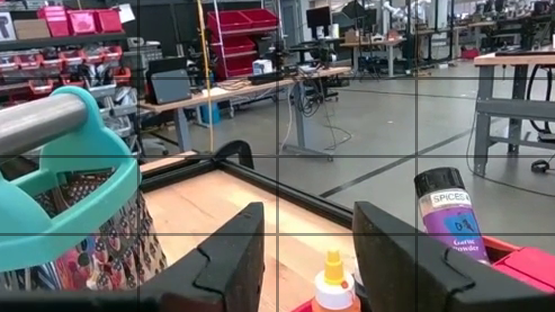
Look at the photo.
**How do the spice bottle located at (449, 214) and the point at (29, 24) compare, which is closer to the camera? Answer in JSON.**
{"estimate": "spice bottle located at (449, 214)"}

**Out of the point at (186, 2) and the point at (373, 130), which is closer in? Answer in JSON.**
{"estimate": "point at (373, 130)"}

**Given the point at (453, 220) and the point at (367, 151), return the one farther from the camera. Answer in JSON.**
{"estimate": "point at (367, 151)"}

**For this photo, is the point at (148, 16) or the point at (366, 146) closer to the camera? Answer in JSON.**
{"estimate": "point at (366, 146)"}

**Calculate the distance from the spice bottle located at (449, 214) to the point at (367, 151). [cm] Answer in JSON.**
{"estimate_cm": 300}

